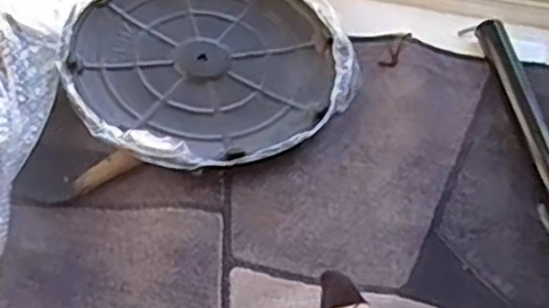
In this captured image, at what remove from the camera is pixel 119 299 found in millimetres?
692

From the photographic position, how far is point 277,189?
31.61 inches

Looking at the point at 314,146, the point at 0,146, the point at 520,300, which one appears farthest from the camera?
the point at 314,146

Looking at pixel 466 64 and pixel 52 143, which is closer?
pixel 52 143

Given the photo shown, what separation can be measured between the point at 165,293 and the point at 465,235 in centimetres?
34.1

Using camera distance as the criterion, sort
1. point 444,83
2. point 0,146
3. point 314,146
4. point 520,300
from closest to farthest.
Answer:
point 0,146
point 520,300
point 314,146
point 444,83

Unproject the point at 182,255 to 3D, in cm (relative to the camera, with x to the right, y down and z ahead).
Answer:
(-9.9, 10.8, 72.4)

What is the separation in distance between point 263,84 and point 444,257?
0.307 meters

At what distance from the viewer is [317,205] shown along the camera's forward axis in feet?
2.609

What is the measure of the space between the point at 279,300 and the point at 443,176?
0.860ft

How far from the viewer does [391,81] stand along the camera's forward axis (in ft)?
3.007

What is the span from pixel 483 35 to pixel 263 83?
0.327 m

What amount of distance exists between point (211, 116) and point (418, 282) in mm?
310

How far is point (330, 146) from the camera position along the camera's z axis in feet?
2.787

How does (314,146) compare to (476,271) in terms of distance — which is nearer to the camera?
(476,271)

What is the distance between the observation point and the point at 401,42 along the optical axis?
944 millimetres

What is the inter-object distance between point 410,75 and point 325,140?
0.526ft

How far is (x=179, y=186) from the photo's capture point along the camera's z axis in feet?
2.542

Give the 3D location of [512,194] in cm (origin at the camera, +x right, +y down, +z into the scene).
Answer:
(27.2, 4.6, 83.2)

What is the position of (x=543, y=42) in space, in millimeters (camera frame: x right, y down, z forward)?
(389, -164, 1041)

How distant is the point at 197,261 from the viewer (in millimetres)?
726

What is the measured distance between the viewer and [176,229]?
29.33 inches

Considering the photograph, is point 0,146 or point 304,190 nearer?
point 0,146
